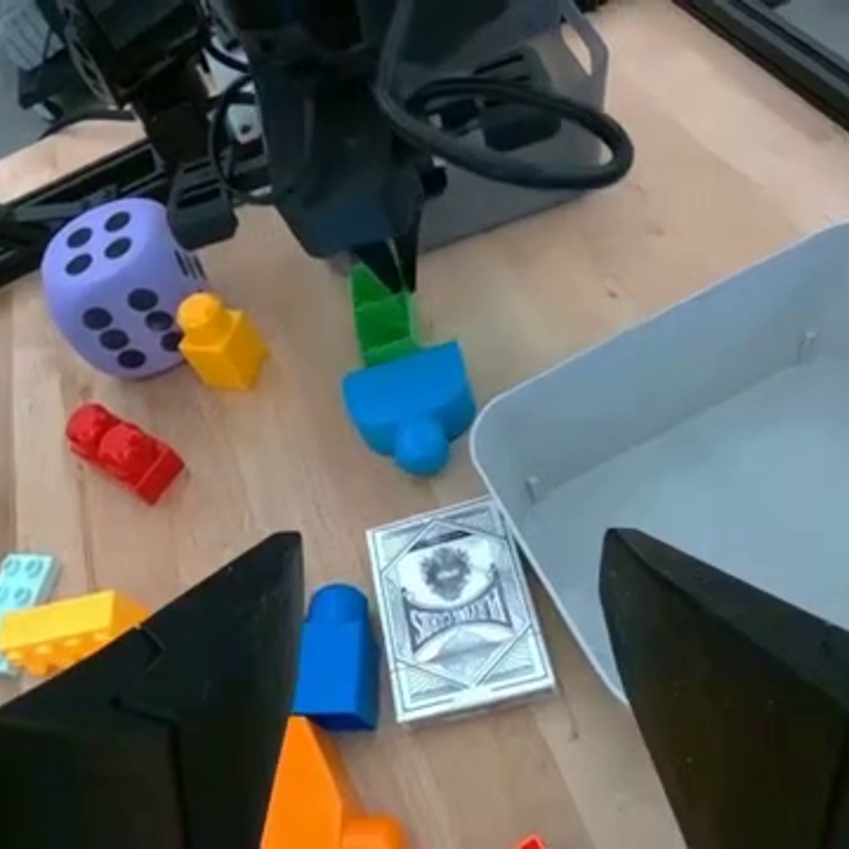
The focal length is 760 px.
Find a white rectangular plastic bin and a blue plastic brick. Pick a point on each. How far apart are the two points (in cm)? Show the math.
White rectangular plastic bin: pixel (784, 428), depth: about 34.4 cm
Blue plastic brick: pixel (338, 649), depth: about 31.8 cm
Gap in the image plane: about 22.1 cm
Depth gap = 34.4 - 31.8 = 2.6 cm
Total distance = sqrt(gap in the image plane^2 + depth gap^2) = sqrt(22.1^2 + 2.6^2) = 22.3 cm
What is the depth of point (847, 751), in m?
0.057
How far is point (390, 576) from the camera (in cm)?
34.2
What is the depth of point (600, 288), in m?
0.422
